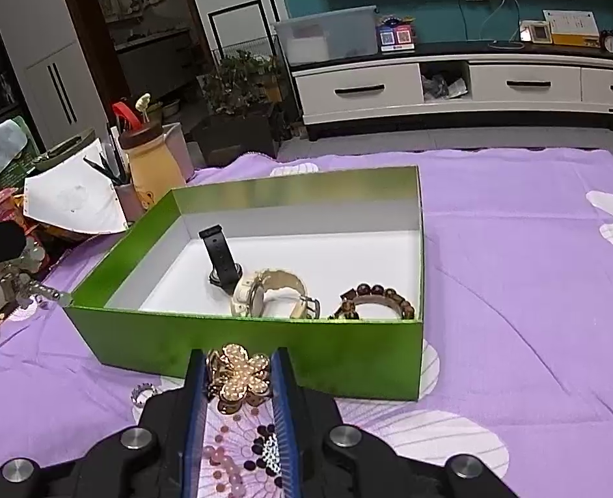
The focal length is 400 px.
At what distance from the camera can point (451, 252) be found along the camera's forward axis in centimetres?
36.7

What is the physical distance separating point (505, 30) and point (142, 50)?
2825mm

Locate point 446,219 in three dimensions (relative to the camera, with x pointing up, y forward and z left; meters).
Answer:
(0.032, 0.416, -0.153)

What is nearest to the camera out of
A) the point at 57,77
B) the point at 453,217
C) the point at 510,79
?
the point at 453,217

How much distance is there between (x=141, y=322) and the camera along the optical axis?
261mm

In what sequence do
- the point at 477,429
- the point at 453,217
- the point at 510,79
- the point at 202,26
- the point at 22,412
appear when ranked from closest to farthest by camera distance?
the point at 477,429 → the point at 22,412 → the point at 453,217 → the point at 510,79 → the point at 202,26

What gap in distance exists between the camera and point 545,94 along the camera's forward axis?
5.147ft

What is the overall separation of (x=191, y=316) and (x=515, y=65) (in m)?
1.891

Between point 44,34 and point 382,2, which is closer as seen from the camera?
point 382,2

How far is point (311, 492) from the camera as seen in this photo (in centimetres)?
6.4

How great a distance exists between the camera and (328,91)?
1.812 meters

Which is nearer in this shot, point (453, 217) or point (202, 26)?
point (453, 217)

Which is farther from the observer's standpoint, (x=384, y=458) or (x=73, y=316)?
(x=73, y=316)

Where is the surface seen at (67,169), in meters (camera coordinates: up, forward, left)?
(0.133, 0.557, 0.382)

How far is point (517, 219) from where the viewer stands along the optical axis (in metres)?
0.390

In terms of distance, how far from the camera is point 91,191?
0.535 metres

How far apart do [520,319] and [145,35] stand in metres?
4.239

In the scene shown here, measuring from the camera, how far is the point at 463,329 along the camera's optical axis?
288 mm

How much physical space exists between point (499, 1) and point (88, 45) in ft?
8.371

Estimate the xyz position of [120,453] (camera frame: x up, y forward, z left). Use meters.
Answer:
(-0.040, 0.065, 0.035)

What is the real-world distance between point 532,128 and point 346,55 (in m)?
0.971

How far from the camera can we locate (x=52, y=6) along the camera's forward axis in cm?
197.0

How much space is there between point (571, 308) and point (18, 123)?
2.936ft
